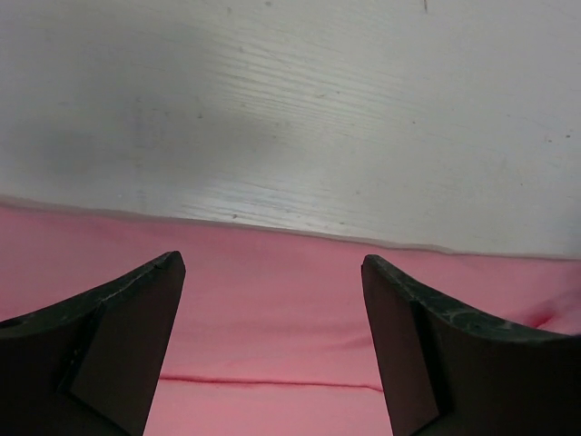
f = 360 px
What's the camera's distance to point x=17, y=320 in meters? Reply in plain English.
Depth: 0.080 m.
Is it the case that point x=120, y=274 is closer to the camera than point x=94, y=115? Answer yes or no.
No
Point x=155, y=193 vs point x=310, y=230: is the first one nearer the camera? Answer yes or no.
Yes
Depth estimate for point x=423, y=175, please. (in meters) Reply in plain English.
I'd say 0.239 m.
